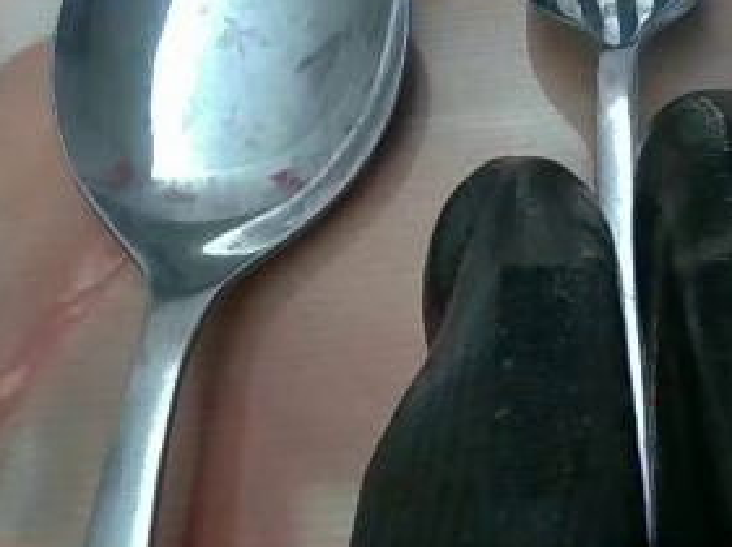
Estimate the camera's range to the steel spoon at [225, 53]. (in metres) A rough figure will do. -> 0.11 metres.
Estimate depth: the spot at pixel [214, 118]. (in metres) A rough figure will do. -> 0.11 metres.
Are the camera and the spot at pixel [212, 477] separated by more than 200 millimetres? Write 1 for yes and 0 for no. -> 0
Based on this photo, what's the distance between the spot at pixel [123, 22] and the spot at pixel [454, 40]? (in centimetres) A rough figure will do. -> 4 centimetres.
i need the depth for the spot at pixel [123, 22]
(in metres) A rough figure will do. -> 0.12 metres.
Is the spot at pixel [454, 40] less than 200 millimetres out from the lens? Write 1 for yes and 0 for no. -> 1
